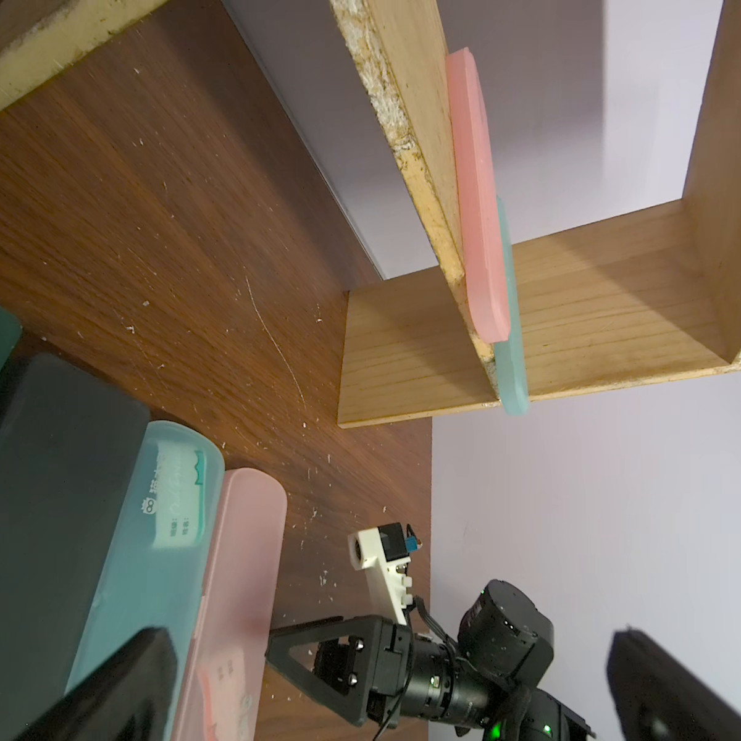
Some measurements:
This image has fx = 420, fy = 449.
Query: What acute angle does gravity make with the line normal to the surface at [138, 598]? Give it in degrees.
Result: 1
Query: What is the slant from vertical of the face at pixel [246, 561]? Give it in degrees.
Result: 87
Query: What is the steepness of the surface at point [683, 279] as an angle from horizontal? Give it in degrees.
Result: 90
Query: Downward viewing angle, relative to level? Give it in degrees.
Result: 24
